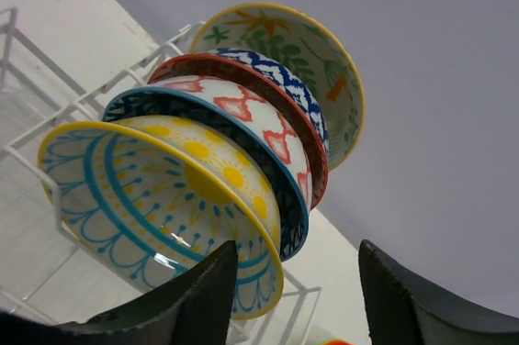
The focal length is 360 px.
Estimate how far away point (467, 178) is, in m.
0.543
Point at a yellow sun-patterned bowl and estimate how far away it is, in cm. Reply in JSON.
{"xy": [158, 188], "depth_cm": 20.0}
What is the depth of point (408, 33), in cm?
43.2
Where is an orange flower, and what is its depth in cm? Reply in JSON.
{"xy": [264, 21], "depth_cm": 20.6}
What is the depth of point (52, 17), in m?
0.443
